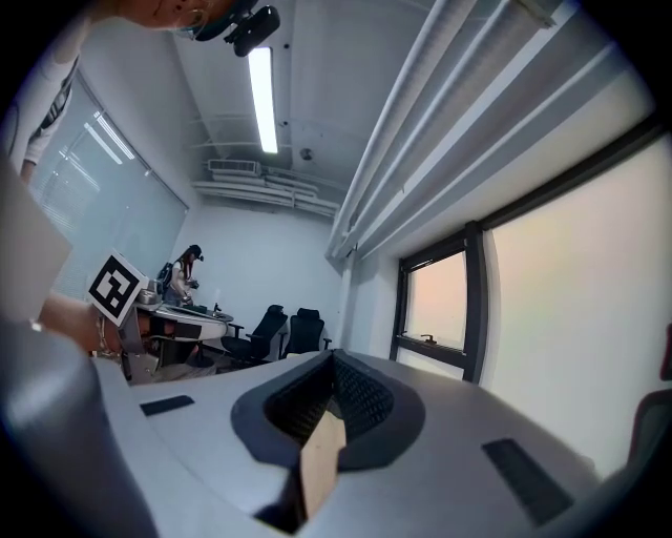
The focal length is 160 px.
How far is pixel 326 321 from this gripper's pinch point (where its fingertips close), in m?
2.44

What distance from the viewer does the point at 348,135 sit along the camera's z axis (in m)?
1.62

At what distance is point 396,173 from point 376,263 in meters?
1.05

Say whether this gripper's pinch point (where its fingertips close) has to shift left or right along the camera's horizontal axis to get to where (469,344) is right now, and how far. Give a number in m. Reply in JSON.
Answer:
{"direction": "right", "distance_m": 0.778}

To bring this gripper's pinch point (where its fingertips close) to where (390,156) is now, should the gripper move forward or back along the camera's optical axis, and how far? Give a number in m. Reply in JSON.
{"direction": "forward", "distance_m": 0.709}

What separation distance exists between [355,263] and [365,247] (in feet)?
1.18

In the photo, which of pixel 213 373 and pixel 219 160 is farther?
pixel 219 160

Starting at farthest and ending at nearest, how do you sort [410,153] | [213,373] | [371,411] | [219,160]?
[219,160]
[213,373]
[410,153]
[371,411]

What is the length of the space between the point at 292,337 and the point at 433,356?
5.755 feet

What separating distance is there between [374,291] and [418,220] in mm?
876

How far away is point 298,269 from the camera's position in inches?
99.60

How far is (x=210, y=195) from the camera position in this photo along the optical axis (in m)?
2.44

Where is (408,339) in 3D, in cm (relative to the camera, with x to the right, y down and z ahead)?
(68.4, 62.2, 134.1)

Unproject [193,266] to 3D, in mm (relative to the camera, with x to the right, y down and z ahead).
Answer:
(-2389, -117, 2143)

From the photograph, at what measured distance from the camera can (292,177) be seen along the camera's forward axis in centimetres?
234.2

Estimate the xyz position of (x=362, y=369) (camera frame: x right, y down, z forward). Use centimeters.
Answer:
(1.5, 5.3, 8.0)

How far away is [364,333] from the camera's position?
65.95 inches

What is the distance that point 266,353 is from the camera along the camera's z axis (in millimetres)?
1817

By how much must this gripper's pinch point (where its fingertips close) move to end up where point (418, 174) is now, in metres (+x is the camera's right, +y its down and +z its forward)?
(0.543, -0.691, 0.757)

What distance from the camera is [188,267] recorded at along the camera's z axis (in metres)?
1.68

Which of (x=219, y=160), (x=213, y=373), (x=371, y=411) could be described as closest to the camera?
(x=371, y=411)

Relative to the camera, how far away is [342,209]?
1359 mm

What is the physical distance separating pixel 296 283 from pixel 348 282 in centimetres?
84.1

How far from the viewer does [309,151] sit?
169.7cm

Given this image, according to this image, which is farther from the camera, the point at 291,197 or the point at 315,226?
the point at 315,226

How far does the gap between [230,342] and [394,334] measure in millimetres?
1940
